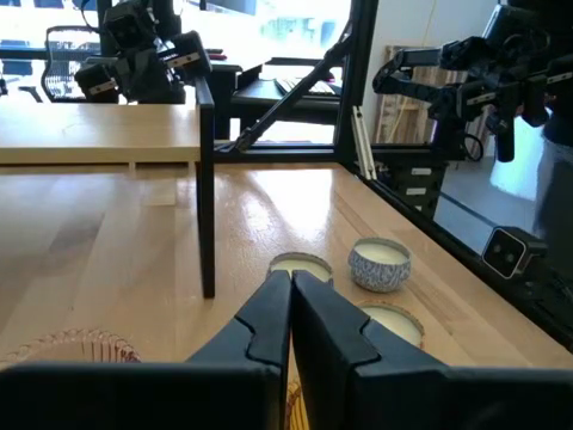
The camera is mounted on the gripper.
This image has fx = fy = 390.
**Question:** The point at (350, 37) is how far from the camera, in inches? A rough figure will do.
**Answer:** I'd say 28in.

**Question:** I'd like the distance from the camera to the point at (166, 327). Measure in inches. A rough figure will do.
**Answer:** The depth is 13in.

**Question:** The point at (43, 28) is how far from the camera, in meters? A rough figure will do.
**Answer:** It's 2.84m away.

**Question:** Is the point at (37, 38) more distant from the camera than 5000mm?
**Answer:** no

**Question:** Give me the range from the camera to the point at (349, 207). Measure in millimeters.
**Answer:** Its depth is about 595mm.

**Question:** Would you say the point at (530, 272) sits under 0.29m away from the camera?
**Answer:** no

